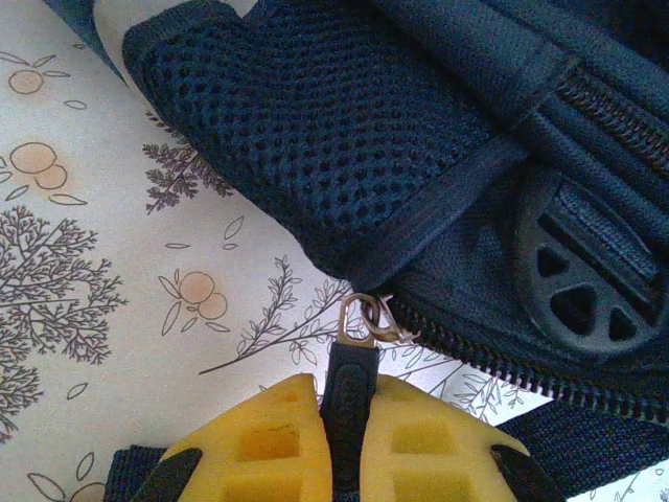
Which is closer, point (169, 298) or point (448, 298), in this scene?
point (448, 298)

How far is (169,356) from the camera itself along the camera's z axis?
11.8 centimetres

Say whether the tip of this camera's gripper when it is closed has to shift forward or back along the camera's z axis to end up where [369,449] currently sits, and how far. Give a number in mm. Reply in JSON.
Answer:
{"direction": "back", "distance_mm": 29}

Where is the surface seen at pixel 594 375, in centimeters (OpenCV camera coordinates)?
(5.7, 2.8, 9.0)

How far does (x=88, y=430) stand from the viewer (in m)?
0.108

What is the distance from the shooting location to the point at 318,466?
0.203ft

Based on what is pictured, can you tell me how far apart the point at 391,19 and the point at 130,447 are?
132mm

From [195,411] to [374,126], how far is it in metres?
0.093

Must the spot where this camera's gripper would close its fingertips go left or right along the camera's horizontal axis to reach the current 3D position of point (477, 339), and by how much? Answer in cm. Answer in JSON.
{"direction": "right", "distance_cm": 2.8}

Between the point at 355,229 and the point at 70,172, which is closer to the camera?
the point at 355,229

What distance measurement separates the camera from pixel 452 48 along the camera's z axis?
3.88 inches

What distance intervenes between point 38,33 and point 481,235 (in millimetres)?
144

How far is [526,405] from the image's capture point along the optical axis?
0.149 m

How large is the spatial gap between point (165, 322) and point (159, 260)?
0.018m

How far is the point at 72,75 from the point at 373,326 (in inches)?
4.72

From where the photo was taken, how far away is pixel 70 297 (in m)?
0.113

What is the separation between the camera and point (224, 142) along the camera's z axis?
0.089m

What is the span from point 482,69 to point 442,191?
0.114 feet

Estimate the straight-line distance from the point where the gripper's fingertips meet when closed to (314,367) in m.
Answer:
0.037

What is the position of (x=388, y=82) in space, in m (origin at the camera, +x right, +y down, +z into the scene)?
(0.012, -0.040, 0.095)

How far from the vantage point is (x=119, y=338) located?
11.5 cm

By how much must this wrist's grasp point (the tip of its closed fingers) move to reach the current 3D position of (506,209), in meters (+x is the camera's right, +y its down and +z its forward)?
(0.038, -0.044, 0.002)

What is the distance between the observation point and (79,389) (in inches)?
4.31

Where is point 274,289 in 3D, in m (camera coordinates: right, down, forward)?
(-0.020, 0.012, 0.130)

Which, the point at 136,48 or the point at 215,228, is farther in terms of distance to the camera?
the point at 215,228
